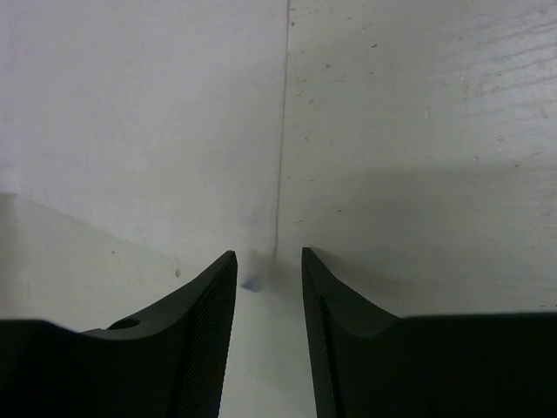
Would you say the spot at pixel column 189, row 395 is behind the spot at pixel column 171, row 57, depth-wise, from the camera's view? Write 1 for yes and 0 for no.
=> 0
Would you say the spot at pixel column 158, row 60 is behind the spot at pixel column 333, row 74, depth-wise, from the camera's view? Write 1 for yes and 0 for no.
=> 1
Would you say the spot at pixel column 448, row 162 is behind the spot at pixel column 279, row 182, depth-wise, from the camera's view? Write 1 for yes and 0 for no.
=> 0
